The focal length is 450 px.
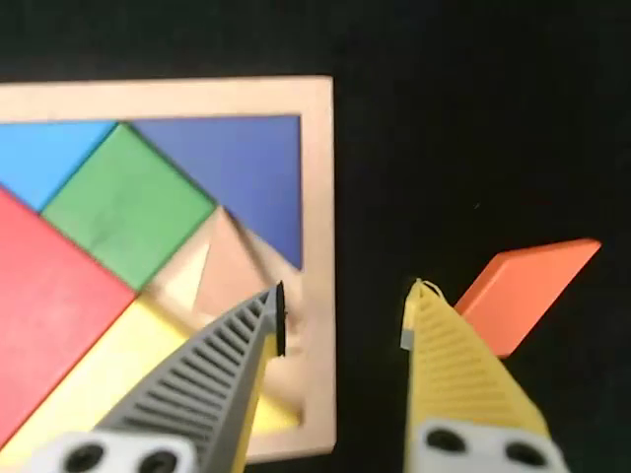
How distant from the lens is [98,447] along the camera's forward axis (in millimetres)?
72

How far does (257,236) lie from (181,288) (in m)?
0.03

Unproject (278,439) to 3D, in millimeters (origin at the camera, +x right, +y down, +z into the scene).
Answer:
(-9, 73, 157)

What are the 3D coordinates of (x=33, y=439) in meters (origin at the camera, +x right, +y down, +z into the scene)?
(-0.089, 0.068, 0.146)

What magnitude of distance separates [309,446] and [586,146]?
14.2cm

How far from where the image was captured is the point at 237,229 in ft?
0.47

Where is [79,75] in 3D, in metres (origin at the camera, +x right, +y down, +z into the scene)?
(-0.066, -0.045, 0.131)

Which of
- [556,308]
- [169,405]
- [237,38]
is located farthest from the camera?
[556,308]

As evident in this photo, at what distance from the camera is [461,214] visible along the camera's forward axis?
15.3 cm

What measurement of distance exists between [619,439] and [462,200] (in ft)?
0.40

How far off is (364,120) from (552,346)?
4.29 inches

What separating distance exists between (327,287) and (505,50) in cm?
9.6

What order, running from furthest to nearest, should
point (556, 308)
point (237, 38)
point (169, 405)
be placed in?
point (556, 308) → point (237, 38) → point (169, 405)

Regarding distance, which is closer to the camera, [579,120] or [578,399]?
[579,120]

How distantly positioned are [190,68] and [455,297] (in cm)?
11.6

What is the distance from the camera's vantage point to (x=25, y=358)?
142 millimetres

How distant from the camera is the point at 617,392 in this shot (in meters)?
0.17

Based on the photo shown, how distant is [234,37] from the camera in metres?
0.14

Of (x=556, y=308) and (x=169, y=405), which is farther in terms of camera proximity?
(x=556, y=308)

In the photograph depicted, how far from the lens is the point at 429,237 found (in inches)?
6.04

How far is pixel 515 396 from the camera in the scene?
8.7 cm

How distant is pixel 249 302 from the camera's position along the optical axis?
11.6 centimetres
